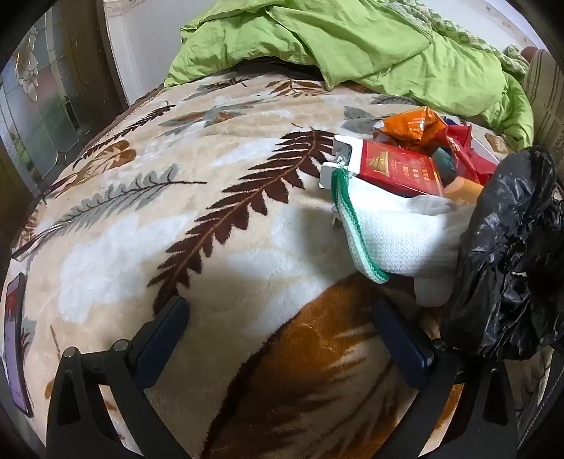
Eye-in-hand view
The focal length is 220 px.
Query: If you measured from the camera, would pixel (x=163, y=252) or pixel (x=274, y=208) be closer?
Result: Should be pixel (x=163, y=252).
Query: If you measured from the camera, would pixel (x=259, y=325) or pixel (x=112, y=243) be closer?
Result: Should be pixel (x=259, y=325).
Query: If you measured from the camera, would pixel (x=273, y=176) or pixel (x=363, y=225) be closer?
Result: Should be pixel (x=363, y=225).
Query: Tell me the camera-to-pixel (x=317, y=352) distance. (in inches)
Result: About 3.6 inches from the camera.
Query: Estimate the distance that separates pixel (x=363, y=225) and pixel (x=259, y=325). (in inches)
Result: 2.7 inches or so.
